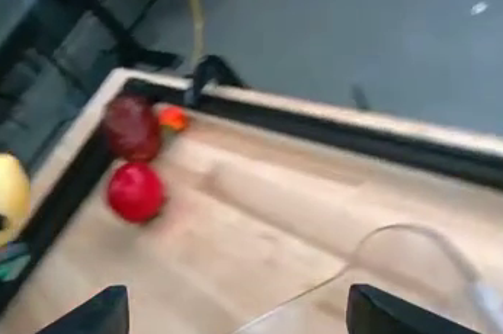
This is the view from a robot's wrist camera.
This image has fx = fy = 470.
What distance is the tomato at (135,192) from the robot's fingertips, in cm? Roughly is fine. 44
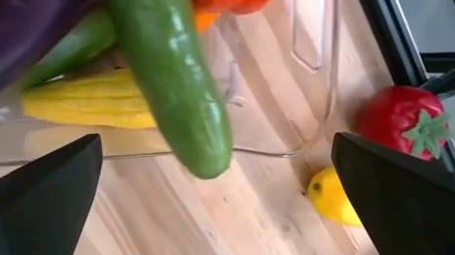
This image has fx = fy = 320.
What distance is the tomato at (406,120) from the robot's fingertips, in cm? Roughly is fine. 23
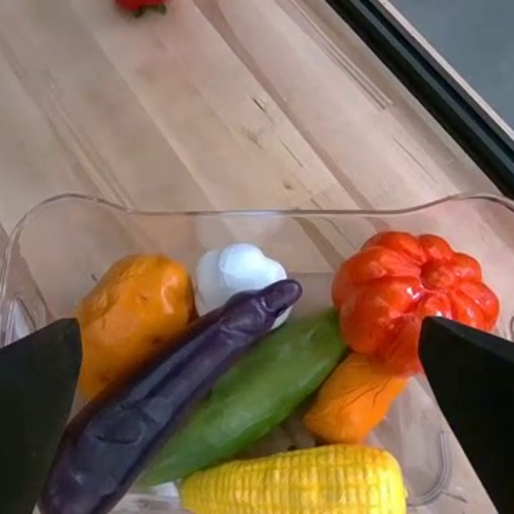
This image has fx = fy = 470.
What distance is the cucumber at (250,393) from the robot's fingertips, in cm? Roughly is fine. 16
